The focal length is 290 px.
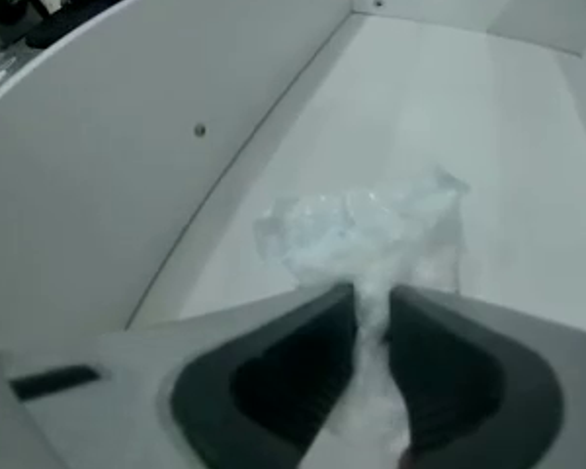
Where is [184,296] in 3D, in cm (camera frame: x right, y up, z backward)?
(-5.7, -3.3, -16.3)

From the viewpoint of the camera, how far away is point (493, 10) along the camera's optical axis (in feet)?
0.64

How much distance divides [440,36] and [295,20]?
0.16 m

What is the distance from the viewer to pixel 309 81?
8.95 inches

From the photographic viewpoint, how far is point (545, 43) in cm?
18.9

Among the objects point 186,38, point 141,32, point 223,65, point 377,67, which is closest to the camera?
point 141,32

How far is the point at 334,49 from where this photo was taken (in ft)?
0.81

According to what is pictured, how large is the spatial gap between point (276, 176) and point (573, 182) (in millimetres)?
193

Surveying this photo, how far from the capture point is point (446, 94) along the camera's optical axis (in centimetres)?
18.8

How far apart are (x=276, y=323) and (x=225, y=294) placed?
0.240 ft

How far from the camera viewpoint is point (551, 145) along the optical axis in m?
0.15

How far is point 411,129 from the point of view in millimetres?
180

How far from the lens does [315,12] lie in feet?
0.71

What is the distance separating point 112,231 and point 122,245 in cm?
1.0

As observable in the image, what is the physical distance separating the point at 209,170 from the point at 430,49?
0.23 m

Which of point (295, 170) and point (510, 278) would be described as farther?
point (295, 170)

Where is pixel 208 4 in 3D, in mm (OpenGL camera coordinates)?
(-52, 112, -126)

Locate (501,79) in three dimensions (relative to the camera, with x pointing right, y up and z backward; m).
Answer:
(0.175, 0.127, -0.185)

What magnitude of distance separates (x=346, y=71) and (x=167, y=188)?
0.17m

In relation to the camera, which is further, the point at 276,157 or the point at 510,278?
the point at 276,157

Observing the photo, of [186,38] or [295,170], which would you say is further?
[295,170]

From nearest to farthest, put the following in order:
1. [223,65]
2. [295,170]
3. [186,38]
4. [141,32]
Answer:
[141,32], [186,38], [223,65], [295,170]

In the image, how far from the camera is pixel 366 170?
0.17 meters
